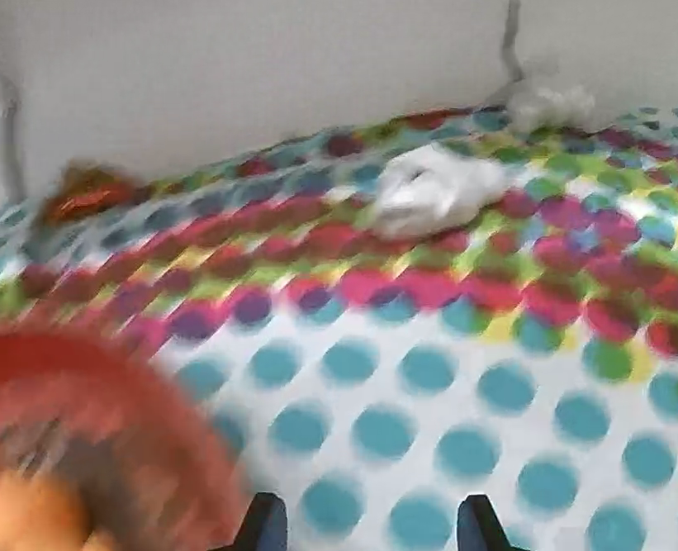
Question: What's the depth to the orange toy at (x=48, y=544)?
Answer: 5.4 inches, roughly.

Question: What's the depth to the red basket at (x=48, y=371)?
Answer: 9.4 inches, roughly.

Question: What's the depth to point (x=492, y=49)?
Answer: 12.3 inches, roughly.

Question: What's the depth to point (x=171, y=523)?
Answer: 7.1 inches, roughly.

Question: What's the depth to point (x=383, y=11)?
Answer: 11.5 inches, roughly.

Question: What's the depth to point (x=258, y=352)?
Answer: 9.1 inches, roughly.

